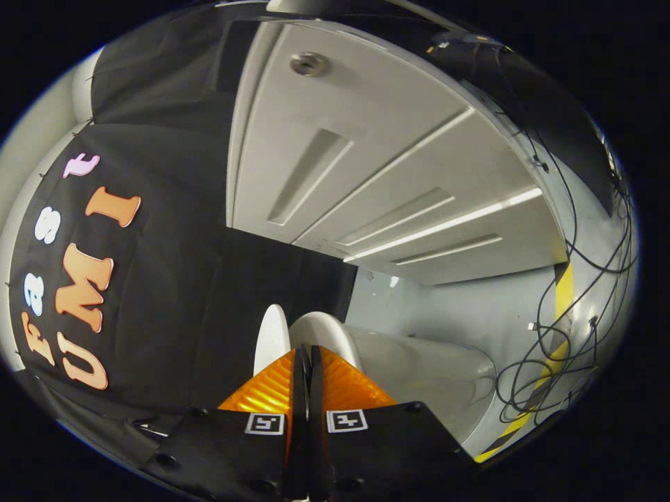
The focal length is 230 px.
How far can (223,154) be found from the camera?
36.80 inches

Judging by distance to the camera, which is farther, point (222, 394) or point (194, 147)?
point (194, 147)

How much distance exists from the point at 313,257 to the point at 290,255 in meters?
0.110

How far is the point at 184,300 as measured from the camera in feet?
2.523

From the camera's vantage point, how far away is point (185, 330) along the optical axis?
0.748 metres

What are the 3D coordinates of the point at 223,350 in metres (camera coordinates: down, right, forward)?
(0.494, -0.470, 0.815)

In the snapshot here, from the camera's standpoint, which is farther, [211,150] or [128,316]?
[211,150]

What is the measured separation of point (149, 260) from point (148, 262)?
1.1 centimetres

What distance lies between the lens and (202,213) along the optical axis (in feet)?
2.845

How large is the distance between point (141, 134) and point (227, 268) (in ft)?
3.363

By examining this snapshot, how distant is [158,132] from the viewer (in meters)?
0.778

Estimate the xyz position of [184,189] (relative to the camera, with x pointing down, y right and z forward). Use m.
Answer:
(-0.334, -0.668, 0.840)

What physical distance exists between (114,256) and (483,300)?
1.297 m

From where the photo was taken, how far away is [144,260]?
0.708 meters

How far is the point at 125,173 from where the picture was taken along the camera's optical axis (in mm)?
706

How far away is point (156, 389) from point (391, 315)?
1117mm

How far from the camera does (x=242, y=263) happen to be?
0.915 metres

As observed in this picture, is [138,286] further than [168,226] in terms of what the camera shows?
No

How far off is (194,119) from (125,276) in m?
0.989

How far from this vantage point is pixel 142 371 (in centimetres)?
59.6

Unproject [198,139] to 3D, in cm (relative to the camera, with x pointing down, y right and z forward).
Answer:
(-67.2, -66.6, 87.8)
